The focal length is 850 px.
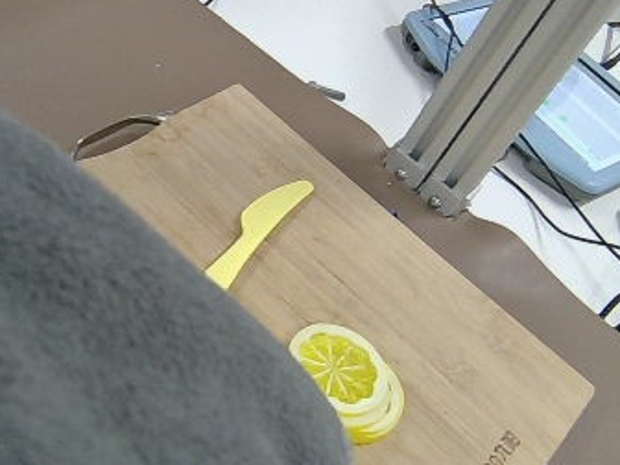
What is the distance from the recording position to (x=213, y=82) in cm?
65.8

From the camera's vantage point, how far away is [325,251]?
56.0 centimetres

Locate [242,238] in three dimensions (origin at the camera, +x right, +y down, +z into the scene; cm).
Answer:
(-4.2, 0.4, 53.0)

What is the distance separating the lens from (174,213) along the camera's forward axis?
53.1 cm

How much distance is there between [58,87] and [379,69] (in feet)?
1.507

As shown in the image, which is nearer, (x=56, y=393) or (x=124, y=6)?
(x=56, y=393)

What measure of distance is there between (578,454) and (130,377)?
0.477m

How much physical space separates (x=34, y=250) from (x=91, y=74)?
51.1 cm

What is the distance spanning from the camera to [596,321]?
0.641 meters

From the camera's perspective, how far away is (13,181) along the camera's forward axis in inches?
5.11

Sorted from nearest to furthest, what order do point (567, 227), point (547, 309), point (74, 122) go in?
1. point (74, 122)
2. point (547, 309)
3. point (567, 227)

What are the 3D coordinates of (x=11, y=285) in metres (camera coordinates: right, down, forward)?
(-0.044, 0.008, 0.122)

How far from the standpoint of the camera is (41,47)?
609 mm

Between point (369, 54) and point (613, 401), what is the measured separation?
1.683 ft

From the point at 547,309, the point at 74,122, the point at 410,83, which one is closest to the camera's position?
the point at 74,122

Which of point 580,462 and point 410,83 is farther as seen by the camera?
point 410,83

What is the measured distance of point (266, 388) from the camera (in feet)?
0.490

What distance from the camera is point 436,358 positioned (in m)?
0.536

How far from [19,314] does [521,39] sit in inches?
19.33

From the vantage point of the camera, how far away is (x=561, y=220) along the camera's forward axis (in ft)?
2.911

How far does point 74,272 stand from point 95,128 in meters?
0.467

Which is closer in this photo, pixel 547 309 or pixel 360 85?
pixel 547 309

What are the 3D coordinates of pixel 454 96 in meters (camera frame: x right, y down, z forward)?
(0.098, -0.093, 0.602)
